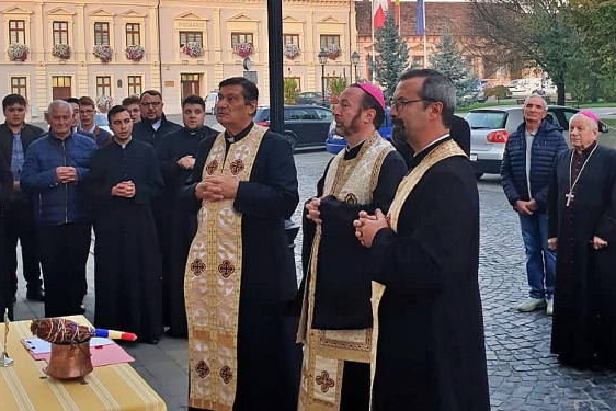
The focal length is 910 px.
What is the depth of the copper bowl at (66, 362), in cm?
374.2
